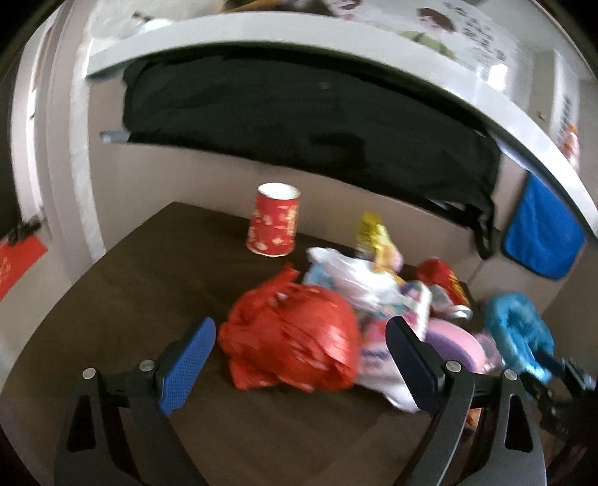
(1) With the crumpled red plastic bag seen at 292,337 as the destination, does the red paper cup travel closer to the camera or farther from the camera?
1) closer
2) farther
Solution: 1) closer
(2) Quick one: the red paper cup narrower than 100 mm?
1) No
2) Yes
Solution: 2) Yes
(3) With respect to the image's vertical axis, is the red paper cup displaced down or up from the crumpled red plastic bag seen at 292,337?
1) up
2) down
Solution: 1) up
